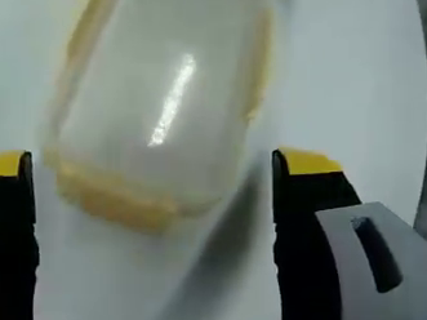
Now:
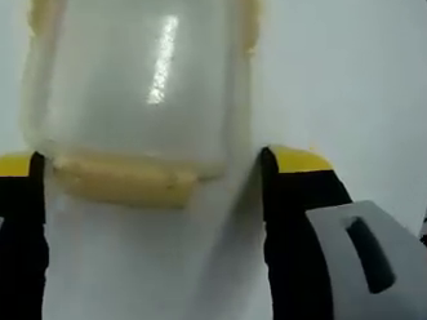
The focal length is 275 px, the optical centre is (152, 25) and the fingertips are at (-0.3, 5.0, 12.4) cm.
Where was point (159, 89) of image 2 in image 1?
[163, 129]
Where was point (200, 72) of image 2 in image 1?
[202, 119]
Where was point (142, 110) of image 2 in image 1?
[145, 143]
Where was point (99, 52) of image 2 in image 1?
[121, 85]
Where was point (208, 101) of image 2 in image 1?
[203, 145]
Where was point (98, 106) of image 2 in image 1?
[110, 130]
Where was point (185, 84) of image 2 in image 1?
[186, 128]
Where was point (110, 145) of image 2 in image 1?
[112, 166]
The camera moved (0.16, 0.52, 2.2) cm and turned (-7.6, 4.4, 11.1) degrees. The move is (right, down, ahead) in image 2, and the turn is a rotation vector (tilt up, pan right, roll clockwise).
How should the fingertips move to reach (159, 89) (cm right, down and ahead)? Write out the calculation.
Same point in image 1: (163, 129)
Lens distortion: small
With the camera's turn undone = (163, 129) rotated by (7.6, -4.4, -11.1) degrees = (158, 87)
Disparity in y = 87 - 89 = -2 px, too small to triangulate
Depth: about 13.3 cm
Right of the camera = (x - centre x) * depth / focal length = (159 - 152) * 13.3 / 275 = 0.3 cm
Down from the camera = (y - centre y) * depth / focal length = (89 - 25) * 13.3 / 275 = 3.1 cm
Offset = (right, down, depth) - fingertips = (0.3, 3.1, 13.3) - (-0.3, 5.0, 12.4) = (0.6, -1.9, 0.9) cm
Between the fingers? no
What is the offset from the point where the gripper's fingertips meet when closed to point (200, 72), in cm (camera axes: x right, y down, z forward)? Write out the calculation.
Same point in image 1: (202, 119)
Lens distortion: small
With the camera's turn undone = (202, 119) rotated by (7.6, -4.4, -11.1) degrees = (192, 70)
Disparity in x = 192 - 200 = -8 px, too small to triangulate
Depth: about 13.6 cm
Right of the camera = (x - centre x) * depth / focal length = (200 - 152) * 13.6 / 275 = 2.4 cm
Down from the camera = (y - centre y) * depth / focal length = (72 - 25) * 13.6 / 275 = 2.3 cm
Offset = (right, down, depth) - fingertips = (2.4, 2.3, 13.6) - (-0.3, 5.0, 12.4) = (2.7, -2.7, 1.2) cm
Between the fingers? no
